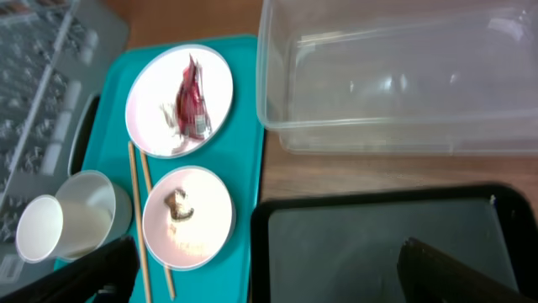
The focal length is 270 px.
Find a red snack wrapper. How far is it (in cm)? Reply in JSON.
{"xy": [193, 118], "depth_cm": 40.2}
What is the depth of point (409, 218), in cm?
29.9
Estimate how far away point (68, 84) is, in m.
0.425
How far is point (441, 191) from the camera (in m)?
0.290
